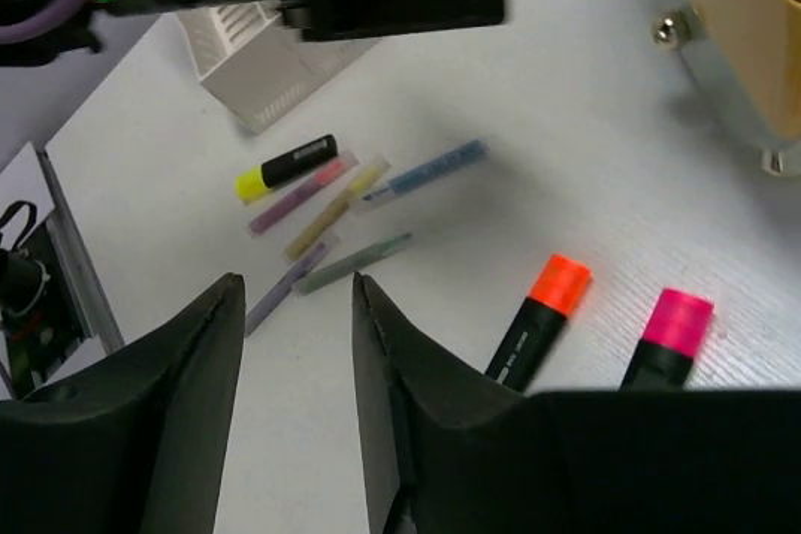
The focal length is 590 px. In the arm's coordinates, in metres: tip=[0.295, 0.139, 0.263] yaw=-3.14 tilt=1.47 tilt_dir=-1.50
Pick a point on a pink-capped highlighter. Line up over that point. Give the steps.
Pink-capped highlighter: pixel (662, 361)
Going straight down, the gripper lands at: (539, 453)
Offset right in the picture ≈ 0.074 m
Offset up in the picture ≈ 0.036 m
Picture right, in the arm's axes = (cos(yaw), sin(yaw)) = (cos(-3.14), sin(-3.14)) = (-1.000, -0.002)
Picture up, in the arm's axes = (-sin(yaw), cos(yaw)) = (0.002, -1.000)
Move = offset right · picture right + offset up · picture up = 0.074 · (-1.000, -0.002) + 0.036 · (0.002, -1.000) = (-0.074, -0.036) m
Goal = tip + move = (0.295, 0.139) + (-0.074, -0.036) = (0.221, 0.103) m
Length of the move = √((-0.074)² + (-0.036)²) = 0.082 m
Lined up to begin with (within 0.02 m)? 0.082 ≥ 0.02, so no
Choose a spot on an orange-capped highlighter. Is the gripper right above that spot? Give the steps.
Orange-capped highlighter: pixel (556, 293)
Going straight down, the gripper lands at: (539, 453)
Offset right in the picture ≈ 0.029 m
Offset up in the picture ≈ 0.086 m
Picture right, in the arm's axes = (cos(yaw), sin(yaw)) = (cos(-3.14), sin(-3.14)) = (-1.000, -0.002)
Picture up, in the arm's axes = (-sin(yaw), cos(yaw)) = (0.002, -1.000)
Move = offset right · picture right + offset up · picture up = 0.029 · (-1.000, -0.002) + 0.086 · (0.002, -1.000) = (-0.029, -0.086) m
Goal = tip + move = (0.295, 0.139) + (-0.029, -0.086) = (0.266, 0.053) m
Length of the move = √((-0.029)² + (-0.086)²) = 0.091 m
Lined up (within 0.02 m)? 0.091 ≥ 0.02, so no
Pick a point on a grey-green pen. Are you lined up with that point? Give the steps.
Grey-green pen: pixel (387, 249)
Going straight down, the gripper lands at: (539, 453)
Offset right in the picture ≈ -0.085 m
Offset up in the picture ≈ 0.153 m
Picture right, in the arm's axes = (cos(yaw), sin(yaw)) = (cos(-3.14), sin(-3.14)) = (-1.000, -0.002)
Picture up, in the arm's axes = (-sin(yaw), cos(yaw)) = (0.002, -1.000)
Move = offset right · picture right + offset up · picture up = -0.085 · (-1.000, -0.002) + 0.153 · (0.002, -1.000) = (0.085, -0.153) m
Goal = tip + move = (0.295, 0.139) + (0.085, -0.153) = (0.380, -0.014) m
Length of the move = √(0.085² + (-0.153)²) = 0.175 m
Lined up (within 0.02 m)? 0.175 ≥ 0.02, so no
